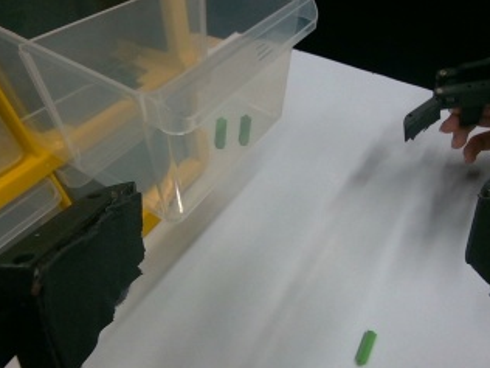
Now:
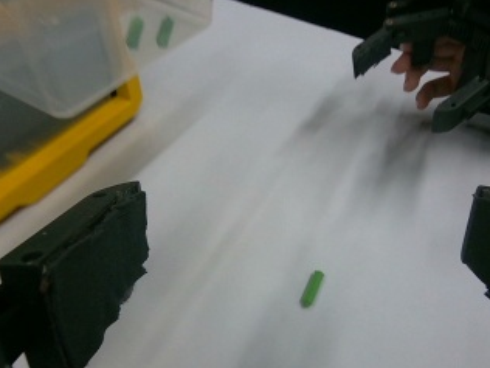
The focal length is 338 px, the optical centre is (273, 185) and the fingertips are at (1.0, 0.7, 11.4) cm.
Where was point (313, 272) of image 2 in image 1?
[366, 331]
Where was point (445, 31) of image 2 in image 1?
out of view
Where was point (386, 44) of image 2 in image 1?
[436, 111]
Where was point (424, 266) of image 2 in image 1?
[471, 325]
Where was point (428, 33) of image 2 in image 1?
[477, 101]
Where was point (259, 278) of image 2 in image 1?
[317, 335]
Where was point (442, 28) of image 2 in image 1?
out of view
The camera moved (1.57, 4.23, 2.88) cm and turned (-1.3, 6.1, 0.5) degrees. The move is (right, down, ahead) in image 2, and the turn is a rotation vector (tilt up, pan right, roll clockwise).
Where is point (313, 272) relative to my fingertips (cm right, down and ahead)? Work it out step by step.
Same point in image 1: (366, 331)
Lens distortion: small
Without the rotation = (366, 331) rotated by (1.3, -6.1, -0.5) degrees = (329, 318)
Shift in y = 318 - 272 = 46 px
Pixels from centre = 318 - 185 = 133 px
Depth = (focal length * move down - pixels from centre * move ahead) / shift = (338 * 4.23 - 133 * 2.88) / 46 = (1429.74 - 383.04) / 46 = 1046.7 / 46 = 22.8 cm
Right of the camera = (x - centre x) * depth / focal length = (313 - 273) * 22.8 / 338 = 2.7 cm
Down from the camera = (y - centre y) * depth / focal length = (272 - 185) * 22.8 / 338 = 5.9 cm
From the fingertips = (right, down, depth) - fingertips = (2.7, 5.9, 22.8) - (1.0, 0.7, 11.4) = (1.7, 5.2, 11.4) cm
Is that point where the fingertips would close? no
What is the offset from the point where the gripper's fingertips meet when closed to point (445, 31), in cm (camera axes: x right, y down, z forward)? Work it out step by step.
Same point in image 1: out of view, so can't triangulate
Depth ~ 27.0 cm
Right of the camera ~ 14.0 cm
Down from the camera ~ -12.4 cm
From the fingertips = (right, down, depth) - fingertips = (14.0, -12.4, 27.0) - (1.0, 0.7, 11.4) = (13.0, -13.1, 15.6) cm
Is that point where the fingertips would close? no
